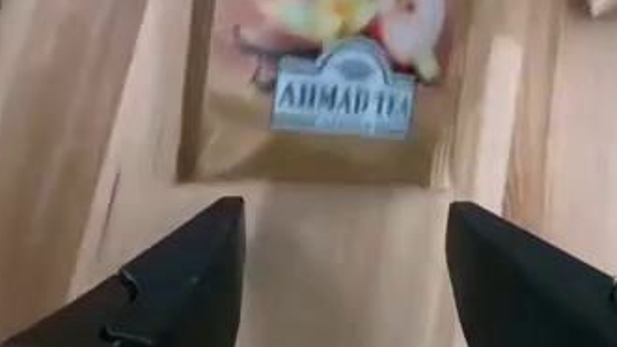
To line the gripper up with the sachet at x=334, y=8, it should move 5 millimetres left and 38 millimetres up.
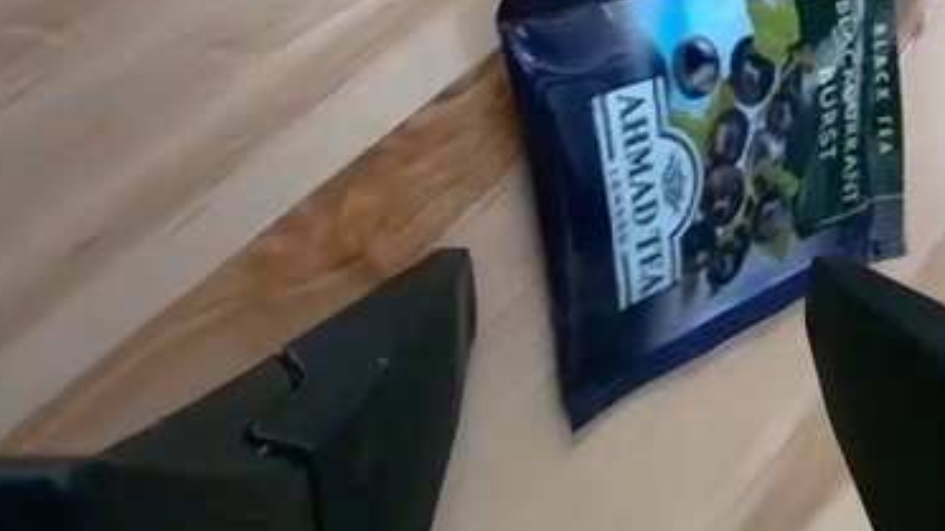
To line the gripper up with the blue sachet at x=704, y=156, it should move 8 millimetres right and 14 millimetres up.
